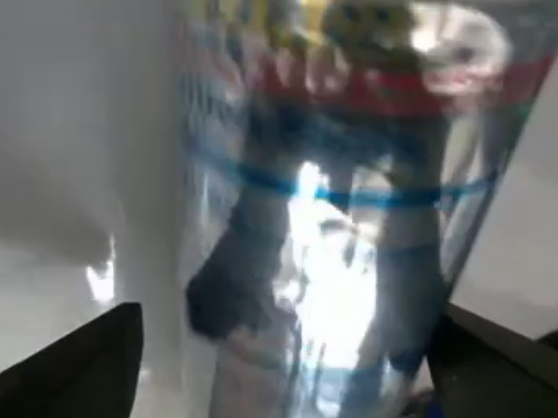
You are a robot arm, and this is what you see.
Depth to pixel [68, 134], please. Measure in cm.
Roughly 9 cm from the viewpoint.
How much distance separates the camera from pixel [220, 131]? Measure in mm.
Around 74 mm.
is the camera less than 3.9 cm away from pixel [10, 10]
no
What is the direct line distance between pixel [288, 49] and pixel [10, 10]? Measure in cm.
5 cm or so.
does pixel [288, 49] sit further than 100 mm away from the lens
no
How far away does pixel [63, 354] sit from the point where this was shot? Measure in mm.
Maybe 76 mm.
